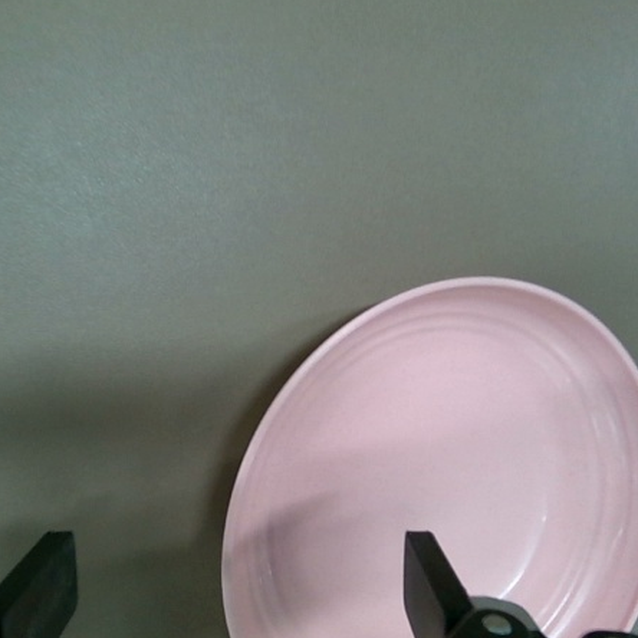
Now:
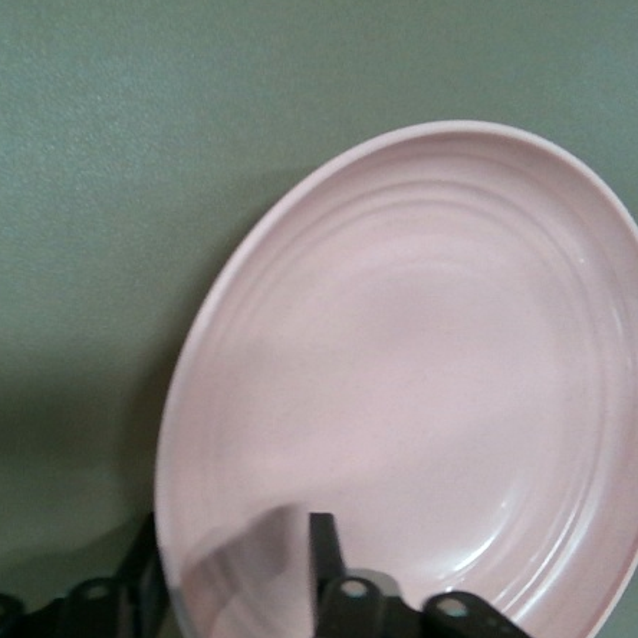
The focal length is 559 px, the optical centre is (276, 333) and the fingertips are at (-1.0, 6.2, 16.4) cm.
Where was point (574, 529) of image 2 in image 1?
[589, 567]
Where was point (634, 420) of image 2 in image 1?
[630, 491]
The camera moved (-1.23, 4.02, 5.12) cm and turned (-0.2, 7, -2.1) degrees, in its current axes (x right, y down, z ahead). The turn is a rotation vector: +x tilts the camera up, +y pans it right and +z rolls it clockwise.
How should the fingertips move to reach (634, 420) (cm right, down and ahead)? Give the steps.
Same point in image 1: (630, 491)
Lens distortion: small
Corrected for the turn = (630, 491) rotated by (0.2, -7, 2.1) degrees = (535, 490)
Parallax in x = 535 − 634 = -99 px
Pixels from centre = 535 − 276 = 259 px
Depth = (focal length × move right − pixels from centre × move ahead) ÷ parallax = (559 × (-1.23) − 259 × 5.12) ÷ (-99) = (-687.57 − 1326.08) ÷ (-99) = -2013.65 ÷ (-99) = 20.3 cm
Right of the camera = (x − centre x) × depth ÷ focal length = (634 − 276) × 20.3 ÷ 559 = 13.0 cm
Down from the camera = (y − centre y) × depth ÷ focal length = (420 − 333) × 20.3 ÷ 559 = 3.2 cm
Offset = (right, down, depth) − fingertips = (13.0, 3.2, 20.3) − (-1.0, 6.2, 16.4) = (14.0, -3.0, 3.9) cm
Between the fingers? no
